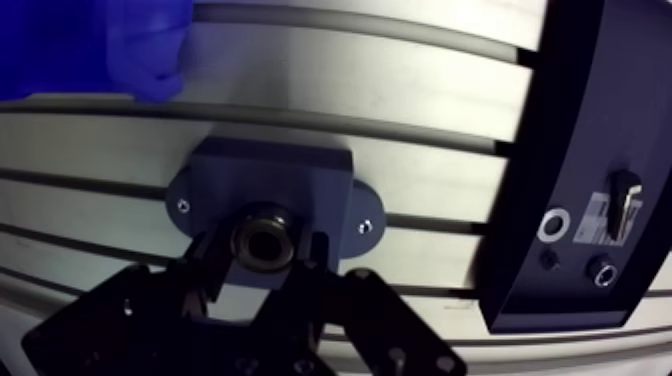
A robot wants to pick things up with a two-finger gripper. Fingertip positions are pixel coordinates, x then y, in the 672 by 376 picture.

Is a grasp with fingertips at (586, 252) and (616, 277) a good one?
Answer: Yes

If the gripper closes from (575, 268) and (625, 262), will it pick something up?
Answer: Yes

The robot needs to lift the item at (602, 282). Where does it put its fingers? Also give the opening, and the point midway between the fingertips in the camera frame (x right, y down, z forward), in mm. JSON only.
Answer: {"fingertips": [[581, 275], [617, 261]], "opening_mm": 31, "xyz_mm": [184, 48, 213]}

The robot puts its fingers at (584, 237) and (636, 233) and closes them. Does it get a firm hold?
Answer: Yes

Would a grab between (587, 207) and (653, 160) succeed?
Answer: Yes

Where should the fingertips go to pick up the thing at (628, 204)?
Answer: [[617, 248], [629, 153]]

